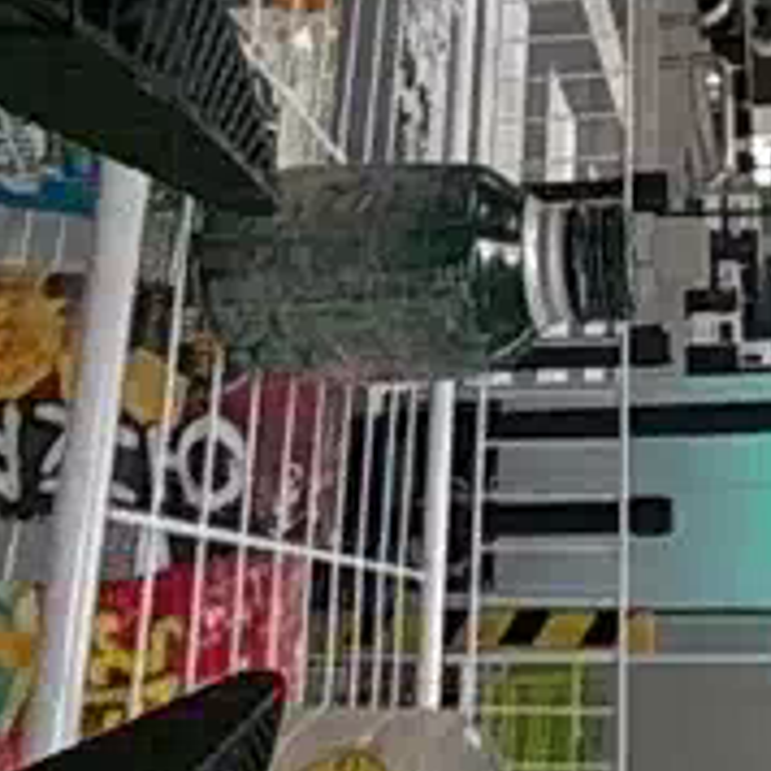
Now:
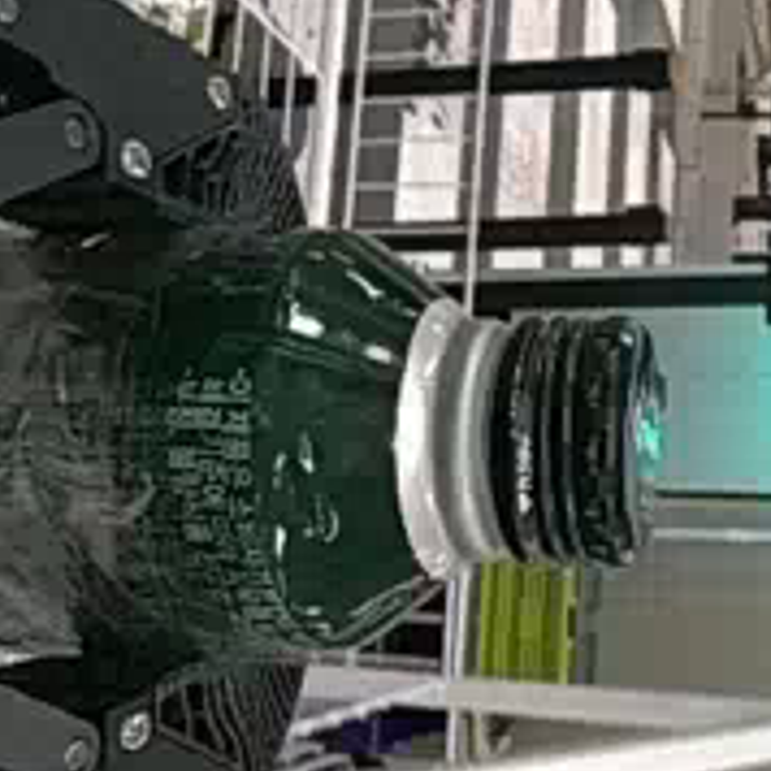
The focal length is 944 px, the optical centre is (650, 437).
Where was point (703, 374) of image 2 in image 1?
[709, 492]
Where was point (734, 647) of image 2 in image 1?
out of view
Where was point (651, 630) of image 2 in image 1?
[659, 758]
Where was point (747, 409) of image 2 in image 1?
[747, 522]
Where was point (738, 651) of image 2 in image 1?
out of view
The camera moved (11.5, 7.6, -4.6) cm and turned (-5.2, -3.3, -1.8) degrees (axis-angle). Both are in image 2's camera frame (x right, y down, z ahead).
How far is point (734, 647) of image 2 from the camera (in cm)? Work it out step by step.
In image 1: out of view, so can't triangulate
Estimated depth ≈ 208.9 cm
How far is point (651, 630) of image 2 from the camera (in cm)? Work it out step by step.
In image 1: (659, 758)
Lens distortion: small
Without the rotation = (659, 758) rotated by (5.2, 3.3, 1.8) degrees = (704, 666)
Disparity in x = 704 - 651 = 53 px
Pixels from centre = 704 - 650 = 54 px
Depth = (focal length * move right - pixels from centre * move ahead) / disparity = (944 * 11.5 - 54 * (-4.6)) / 53 = (10856 - (-248.4)) / 53 = 11104.4 / 53 = 209.5 cm
